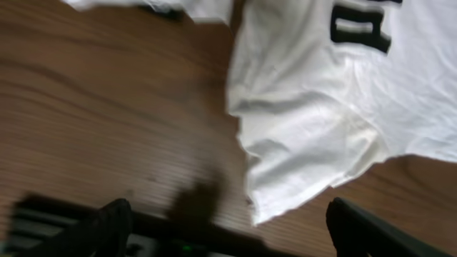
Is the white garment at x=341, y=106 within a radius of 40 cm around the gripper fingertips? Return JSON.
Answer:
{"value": true}
